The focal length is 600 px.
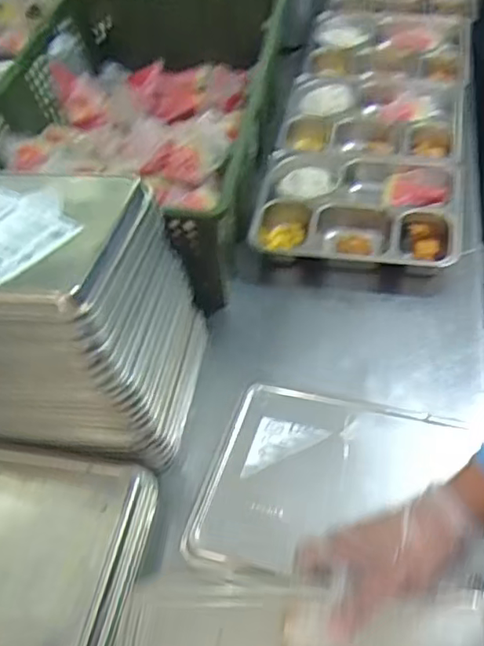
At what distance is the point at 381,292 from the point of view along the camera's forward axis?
817 mm

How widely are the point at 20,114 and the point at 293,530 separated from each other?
2.363 feet

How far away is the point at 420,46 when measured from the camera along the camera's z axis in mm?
1164

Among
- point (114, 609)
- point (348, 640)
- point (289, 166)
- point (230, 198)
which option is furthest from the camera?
point (289, 166)

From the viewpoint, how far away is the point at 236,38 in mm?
1186

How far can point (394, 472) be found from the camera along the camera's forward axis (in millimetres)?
590

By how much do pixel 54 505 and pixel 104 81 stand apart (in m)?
0.836

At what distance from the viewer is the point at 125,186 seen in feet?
2.142

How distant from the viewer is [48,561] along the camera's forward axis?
0.555 meters

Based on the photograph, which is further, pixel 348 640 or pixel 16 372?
pixel 16 372

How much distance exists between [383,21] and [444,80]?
0.189 m

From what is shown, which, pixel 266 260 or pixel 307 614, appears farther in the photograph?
pixel 266 260

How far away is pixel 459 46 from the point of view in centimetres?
116.3

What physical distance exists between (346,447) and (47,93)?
0.754 m

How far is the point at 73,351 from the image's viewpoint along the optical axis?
543 mm

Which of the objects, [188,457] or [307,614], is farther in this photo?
[188,457]

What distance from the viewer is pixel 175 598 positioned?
0.423 metres

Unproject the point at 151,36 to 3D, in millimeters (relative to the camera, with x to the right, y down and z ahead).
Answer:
(-162, -518, 1230)

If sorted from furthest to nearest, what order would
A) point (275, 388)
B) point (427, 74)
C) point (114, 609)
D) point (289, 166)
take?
point (427, 74) > point (289, 166) > point (275, 388) > point (114, 609)

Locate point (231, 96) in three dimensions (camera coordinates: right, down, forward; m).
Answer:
(-0.014, -0.369, 1.082)

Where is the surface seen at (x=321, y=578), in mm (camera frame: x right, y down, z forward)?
(59, 191, 425)

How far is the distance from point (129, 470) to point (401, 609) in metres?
0.321

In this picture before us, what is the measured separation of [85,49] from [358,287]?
25.81 inches
